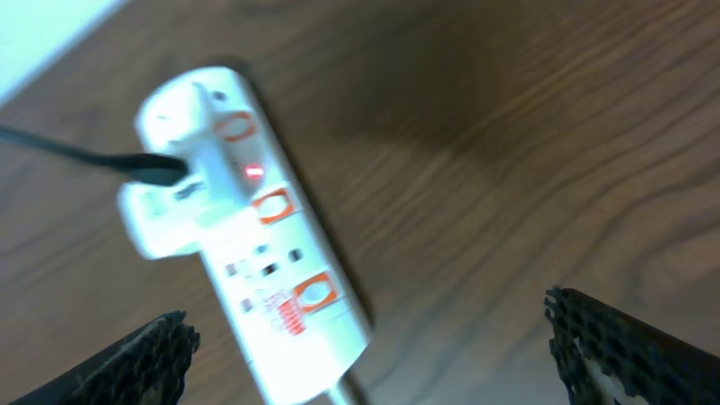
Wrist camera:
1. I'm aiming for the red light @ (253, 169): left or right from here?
Left.
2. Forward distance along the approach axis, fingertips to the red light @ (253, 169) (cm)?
About 12.9 cm along the axis.
